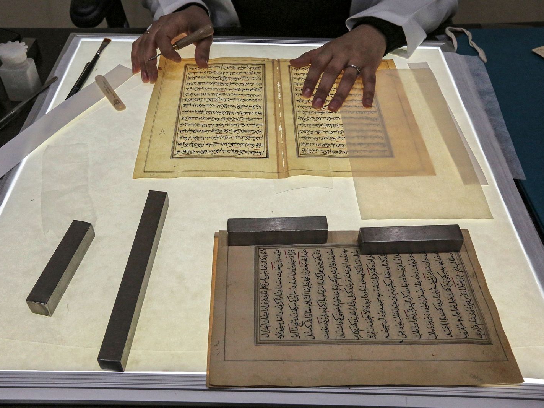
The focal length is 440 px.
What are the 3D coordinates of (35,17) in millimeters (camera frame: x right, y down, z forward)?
(-1300, -1027, 2382)

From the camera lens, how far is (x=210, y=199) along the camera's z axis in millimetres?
755

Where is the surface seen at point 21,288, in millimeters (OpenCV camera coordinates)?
(-364, 123, 628)

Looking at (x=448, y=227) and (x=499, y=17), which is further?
(x=499, y=17)

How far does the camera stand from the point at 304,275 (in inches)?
25.0

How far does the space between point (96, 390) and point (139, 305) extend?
12 centimetres

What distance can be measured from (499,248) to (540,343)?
0.51ft

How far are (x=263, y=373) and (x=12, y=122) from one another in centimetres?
75

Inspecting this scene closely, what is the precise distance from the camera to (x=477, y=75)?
1041 millimetres

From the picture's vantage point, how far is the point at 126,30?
118cm

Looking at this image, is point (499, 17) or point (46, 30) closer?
point (46, 30)

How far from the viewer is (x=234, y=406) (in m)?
0.54

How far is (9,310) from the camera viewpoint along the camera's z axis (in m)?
0.60

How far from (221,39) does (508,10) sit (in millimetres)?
2017

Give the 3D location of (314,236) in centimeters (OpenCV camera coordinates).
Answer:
(6, 5, 67)

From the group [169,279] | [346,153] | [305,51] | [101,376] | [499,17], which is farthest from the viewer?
[499,17]

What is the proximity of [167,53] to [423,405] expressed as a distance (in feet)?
2.88

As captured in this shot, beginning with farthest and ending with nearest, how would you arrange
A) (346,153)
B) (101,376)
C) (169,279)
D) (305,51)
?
(305,51), (346,153), (169,279), (101,376)

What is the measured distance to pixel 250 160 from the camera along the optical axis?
2.68ft

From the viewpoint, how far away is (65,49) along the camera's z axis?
42.2 inches

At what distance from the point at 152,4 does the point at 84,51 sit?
1.03ft

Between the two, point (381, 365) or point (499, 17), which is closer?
point (381, 365)

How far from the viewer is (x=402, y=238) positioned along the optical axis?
66 centimetres
